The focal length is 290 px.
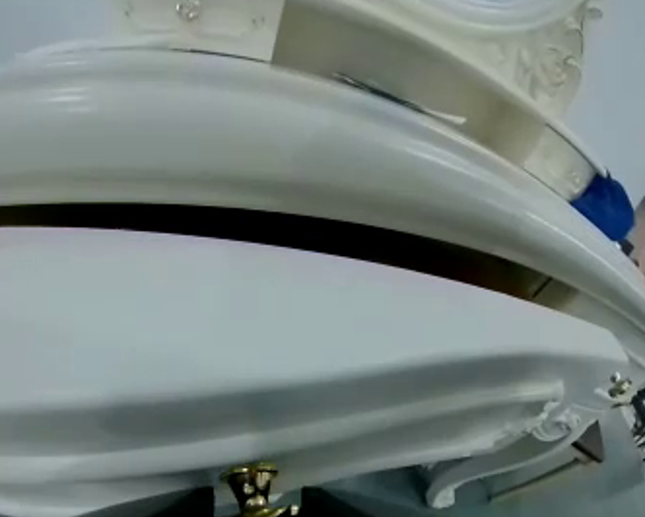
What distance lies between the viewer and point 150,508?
0.049 meters

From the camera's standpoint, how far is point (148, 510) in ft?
0.156

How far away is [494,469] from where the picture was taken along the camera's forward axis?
1.742 feet

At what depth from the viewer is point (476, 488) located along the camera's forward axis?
2.553ft

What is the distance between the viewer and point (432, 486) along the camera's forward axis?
2.101 ft
